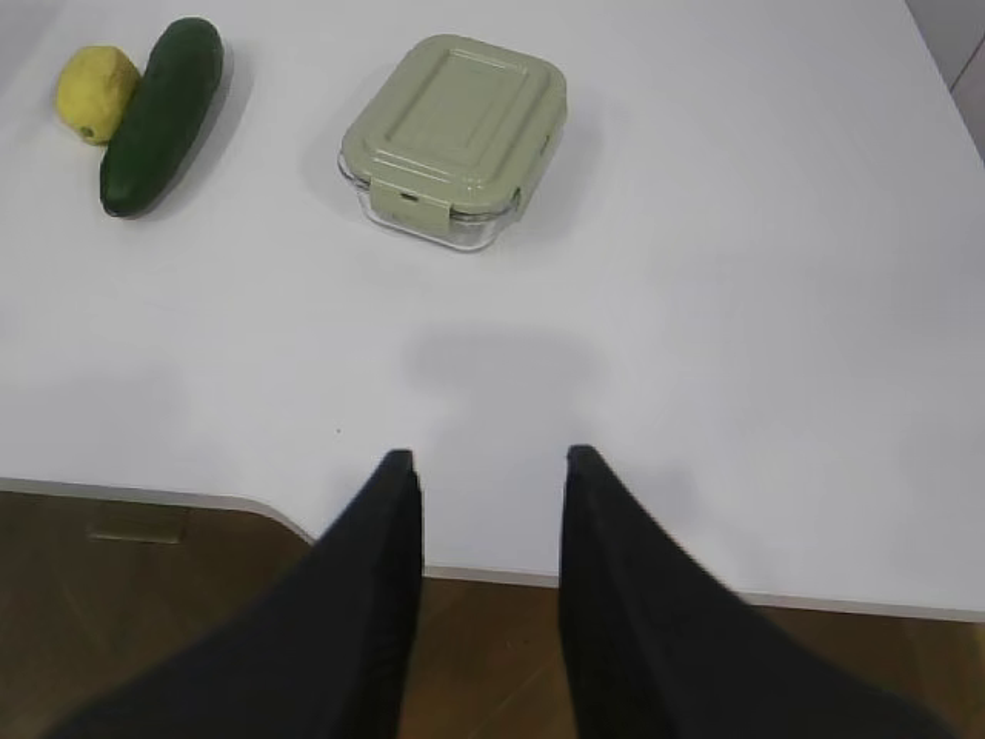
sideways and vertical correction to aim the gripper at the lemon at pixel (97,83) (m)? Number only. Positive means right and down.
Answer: (-0.221, -0.026)
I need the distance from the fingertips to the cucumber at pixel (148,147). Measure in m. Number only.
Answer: 0.393
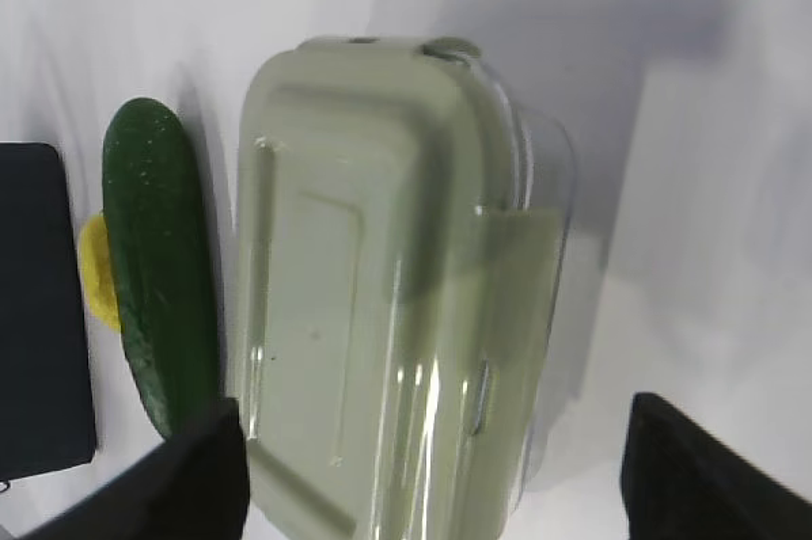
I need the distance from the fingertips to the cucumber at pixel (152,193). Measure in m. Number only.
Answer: 0.247
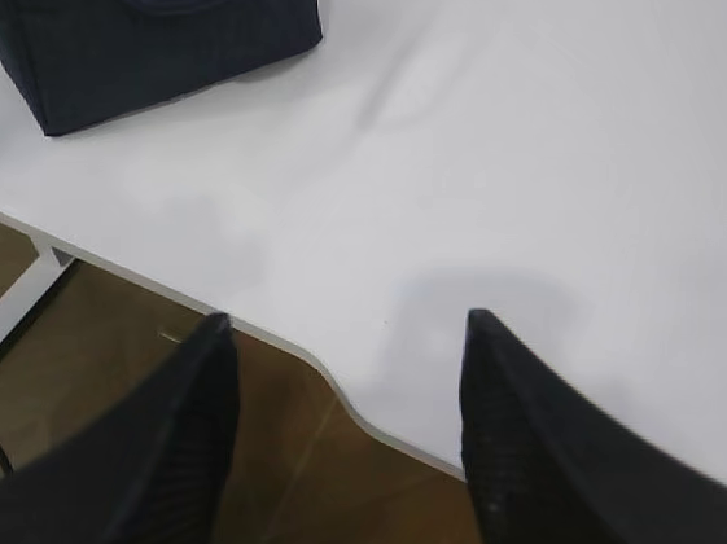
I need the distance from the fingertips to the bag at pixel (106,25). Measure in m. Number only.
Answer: 0.360
